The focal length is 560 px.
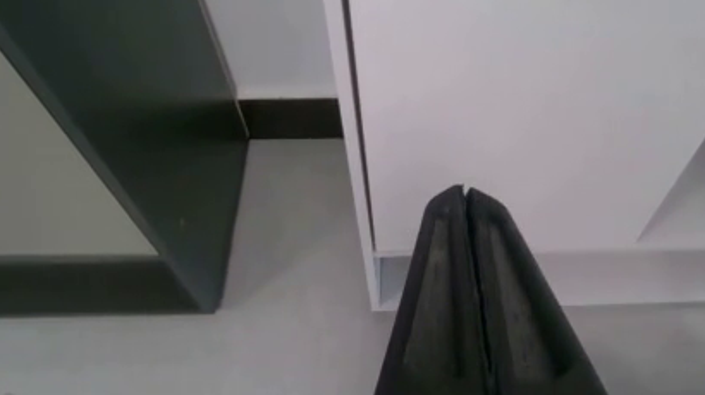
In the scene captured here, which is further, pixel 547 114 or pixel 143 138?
pixel 143 138

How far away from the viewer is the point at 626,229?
0.417 m

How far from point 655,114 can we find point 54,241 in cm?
44.0

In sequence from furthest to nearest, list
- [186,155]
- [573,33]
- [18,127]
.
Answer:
1. [186,155]
2. [18,127]
3. [573,33]

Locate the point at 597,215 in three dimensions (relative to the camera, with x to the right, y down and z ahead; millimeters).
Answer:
(183, 13, 405)

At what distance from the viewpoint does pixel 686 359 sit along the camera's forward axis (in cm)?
51.1

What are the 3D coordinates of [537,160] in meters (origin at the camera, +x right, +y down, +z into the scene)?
(0.119, -0.024, 0.356)

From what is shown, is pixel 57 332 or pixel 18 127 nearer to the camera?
pixel 18 127

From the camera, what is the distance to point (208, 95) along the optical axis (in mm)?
572

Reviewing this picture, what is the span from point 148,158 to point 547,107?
0.959 ft

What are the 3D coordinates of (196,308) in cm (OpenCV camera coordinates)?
(-14.8, 10.8, 55.9)

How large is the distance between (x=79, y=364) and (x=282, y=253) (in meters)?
0.218

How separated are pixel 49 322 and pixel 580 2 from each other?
57.0 centimetres

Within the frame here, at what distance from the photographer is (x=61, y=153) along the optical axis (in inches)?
14.66

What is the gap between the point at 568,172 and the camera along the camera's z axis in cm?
36.5

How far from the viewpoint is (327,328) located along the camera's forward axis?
1.844ft

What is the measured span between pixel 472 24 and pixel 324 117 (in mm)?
411

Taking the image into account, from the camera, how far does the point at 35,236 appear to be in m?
0.459

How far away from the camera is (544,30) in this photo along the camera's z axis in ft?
0.904

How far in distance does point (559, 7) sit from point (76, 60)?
0.904 ft

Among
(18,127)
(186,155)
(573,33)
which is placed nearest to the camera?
(573,33)

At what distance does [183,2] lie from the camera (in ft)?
1.692

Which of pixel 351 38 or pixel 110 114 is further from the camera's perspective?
pixel 110 114
